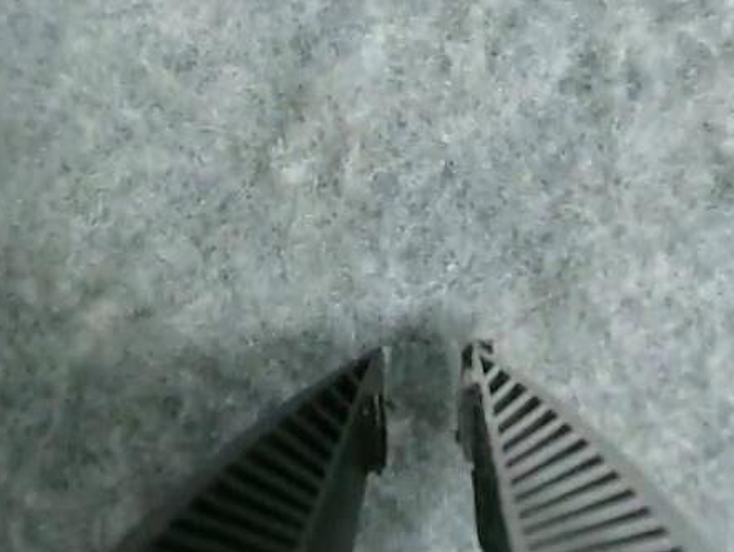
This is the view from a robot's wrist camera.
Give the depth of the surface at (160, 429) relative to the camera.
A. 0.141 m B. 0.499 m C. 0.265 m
A
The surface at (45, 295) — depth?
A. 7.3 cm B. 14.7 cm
B
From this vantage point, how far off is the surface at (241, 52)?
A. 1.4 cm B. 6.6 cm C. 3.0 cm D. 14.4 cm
D
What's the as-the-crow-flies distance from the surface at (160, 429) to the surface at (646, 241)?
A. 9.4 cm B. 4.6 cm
A
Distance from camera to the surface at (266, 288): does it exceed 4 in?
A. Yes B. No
A
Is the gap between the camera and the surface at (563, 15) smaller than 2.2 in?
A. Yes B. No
B
